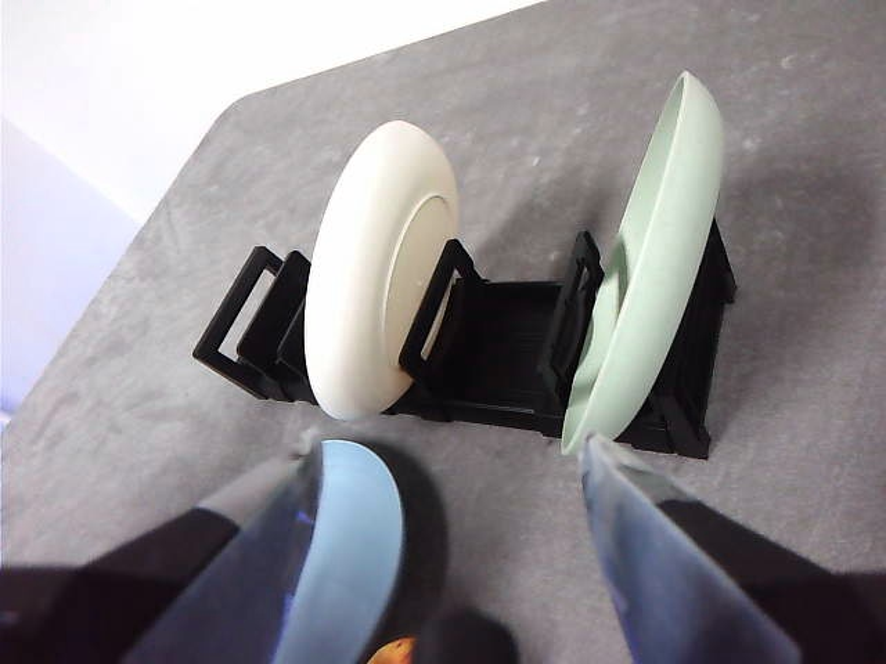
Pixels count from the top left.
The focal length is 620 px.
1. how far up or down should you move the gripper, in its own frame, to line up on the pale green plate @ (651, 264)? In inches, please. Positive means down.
-0.4
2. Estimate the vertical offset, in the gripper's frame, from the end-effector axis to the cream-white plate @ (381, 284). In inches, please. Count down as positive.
1.2
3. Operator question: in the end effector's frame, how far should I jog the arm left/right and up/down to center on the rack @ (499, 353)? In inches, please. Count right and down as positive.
1.3, 4.4
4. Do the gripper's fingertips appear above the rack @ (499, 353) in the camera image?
no
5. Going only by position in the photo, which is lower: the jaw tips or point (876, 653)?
point (876, 653)
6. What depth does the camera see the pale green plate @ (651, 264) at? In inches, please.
9.4
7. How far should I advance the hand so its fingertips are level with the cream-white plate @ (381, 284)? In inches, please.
8.6
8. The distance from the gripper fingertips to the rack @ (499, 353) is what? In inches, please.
13.0
